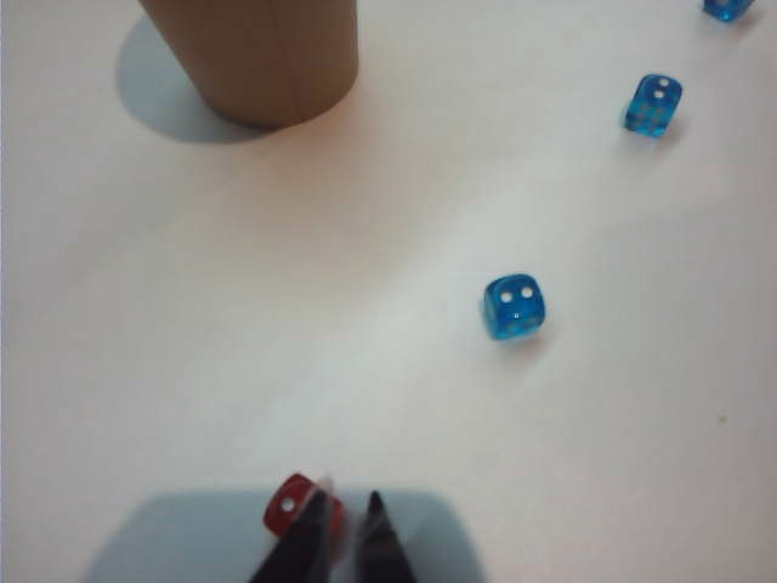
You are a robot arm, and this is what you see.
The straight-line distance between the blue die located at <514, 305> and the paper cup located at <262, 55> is 8.8 centimeters.
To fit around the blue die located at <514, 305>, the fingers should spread 1.4 centimeters.
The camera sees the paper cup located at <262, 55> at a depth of 13.9 centimeters.
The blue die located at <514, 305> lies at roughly 12.3 centimeters from the camera.
